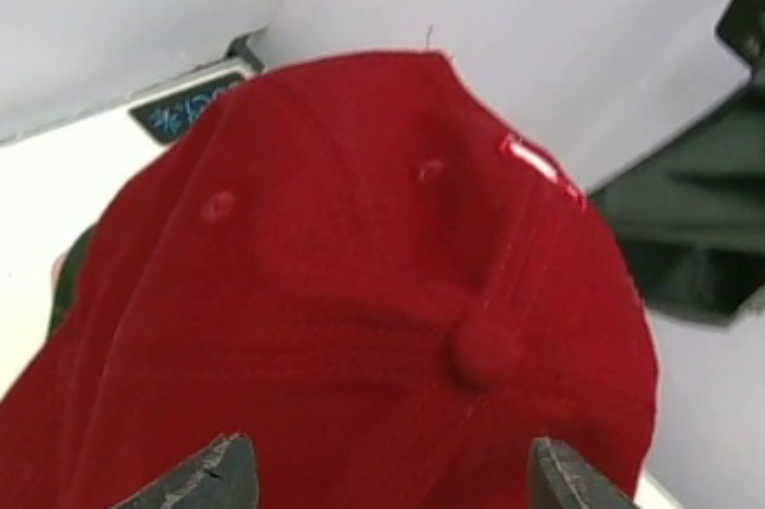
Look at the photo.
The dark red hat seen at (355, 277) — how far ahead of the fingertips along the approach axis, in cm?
About 5.5 cm.
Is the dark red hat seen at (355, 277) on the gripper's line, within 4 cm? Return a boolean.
True
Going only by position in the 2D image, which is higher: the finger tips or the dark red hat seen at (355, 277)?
The dark red hat seen at (355, 277).
